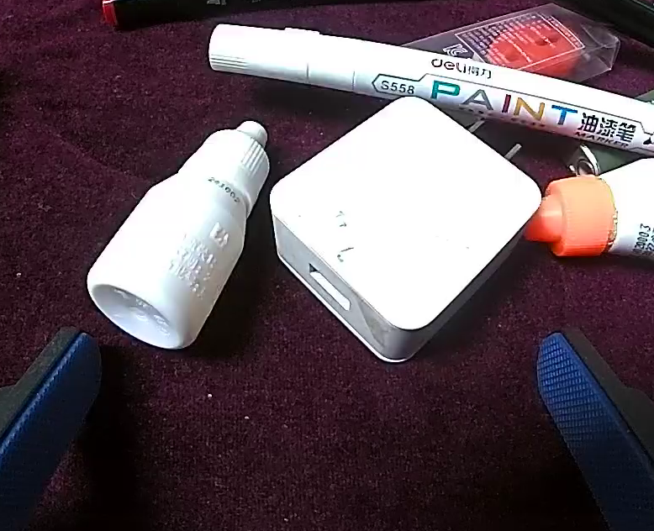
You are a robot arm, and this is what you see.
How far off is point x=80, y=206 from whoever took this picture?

About 13.2 centimeters

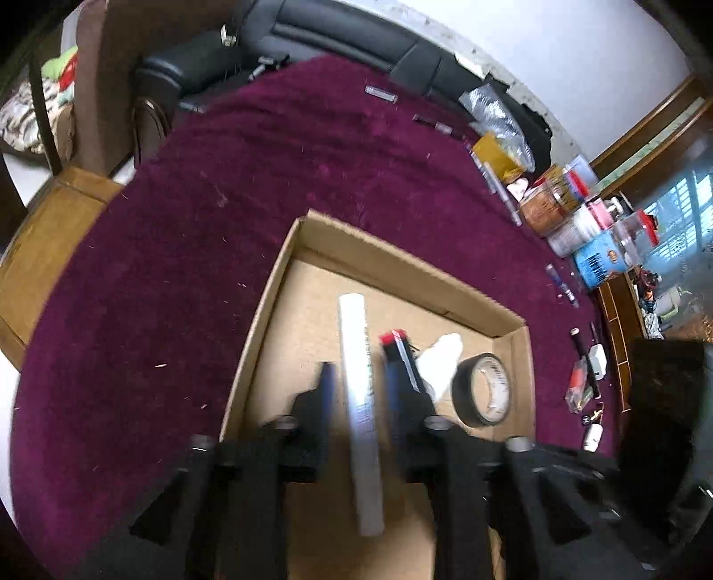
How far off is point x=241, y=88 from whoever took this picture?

About 21.3 centimeters

